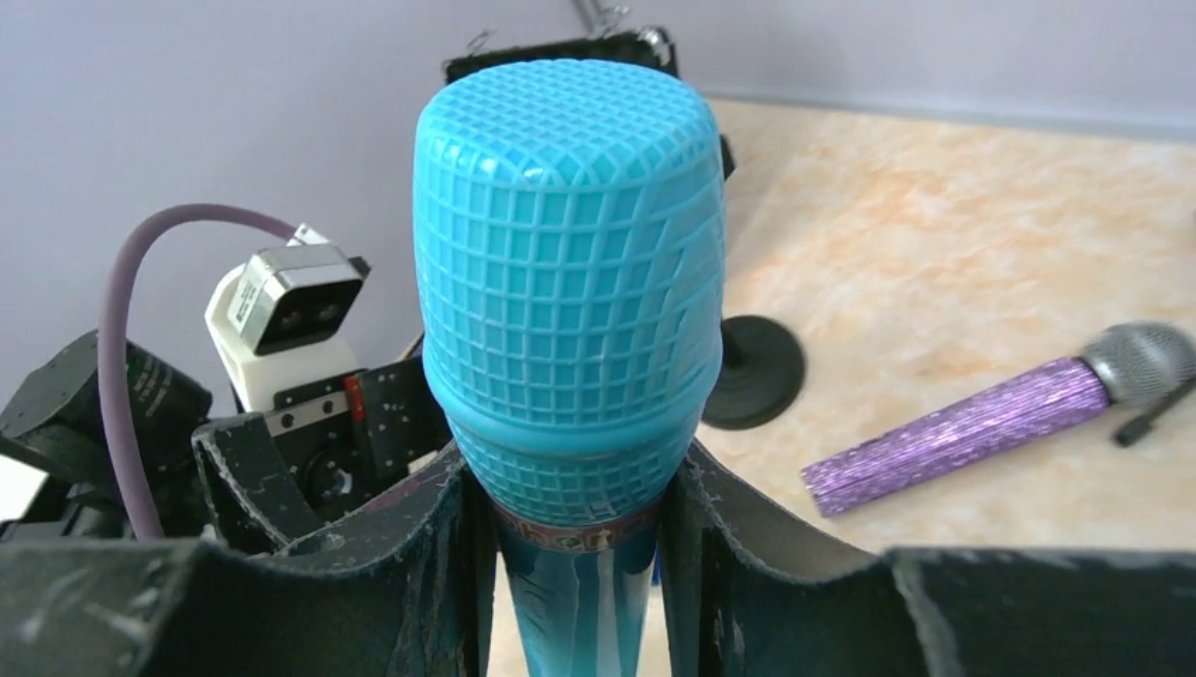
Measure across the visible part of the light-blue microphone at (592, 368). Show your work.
Real span ≈ 4.5 cm
Edges: (425, 368), (718, 368)
Span in pixels = 718 - 425 = 293 px
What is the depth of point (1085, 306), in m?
0.43
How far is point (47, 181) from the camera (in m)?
0.55
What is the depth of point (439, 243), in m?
0.08
